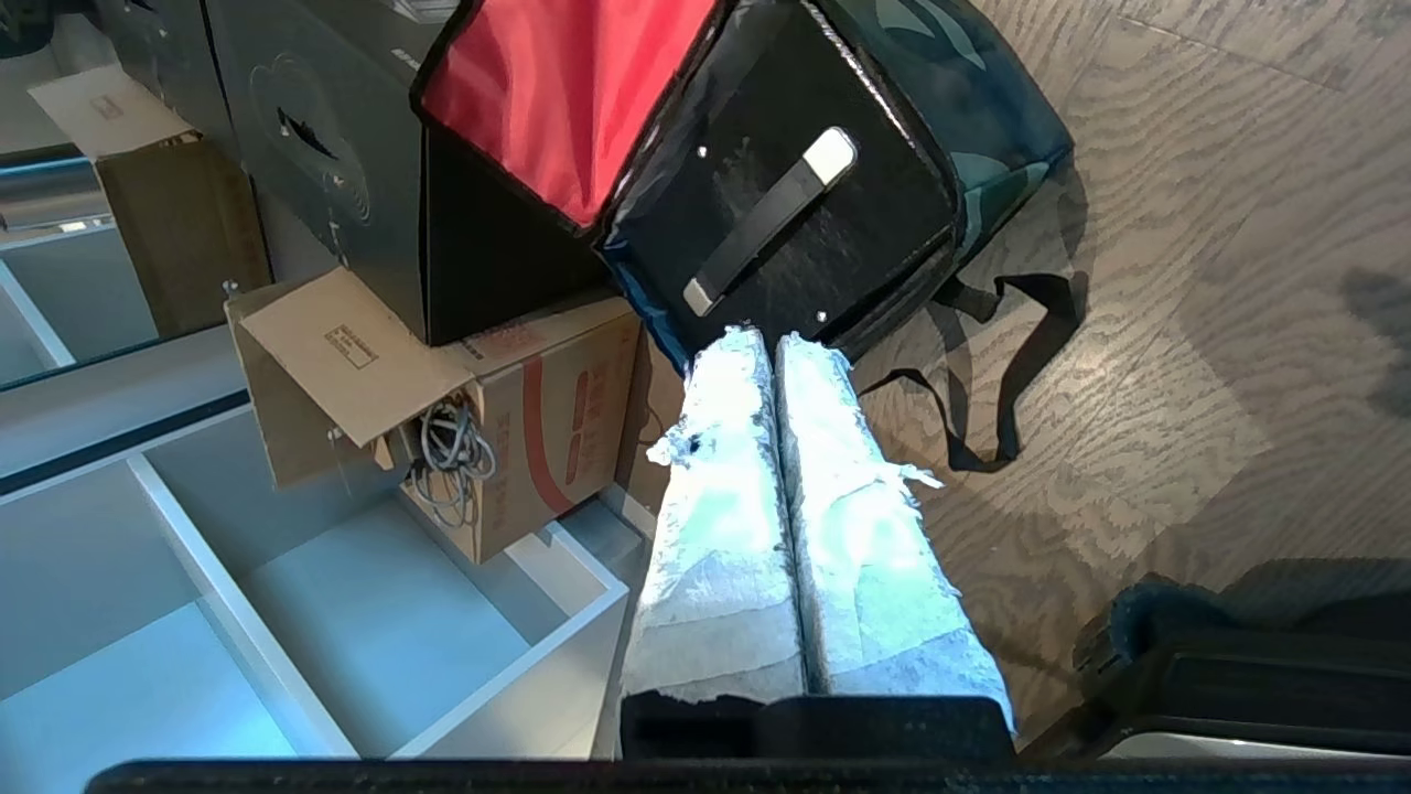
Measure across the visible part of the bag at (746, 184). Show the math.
Real size ≈ 41.0 cm
Opposite edges: (501, 184), (1037, 184)
Size in the image = 1037 - 501 = 536 px
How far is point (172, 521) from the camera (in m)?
0.850
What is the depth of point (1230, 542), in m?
0.523
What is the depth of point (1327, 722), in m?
0.321
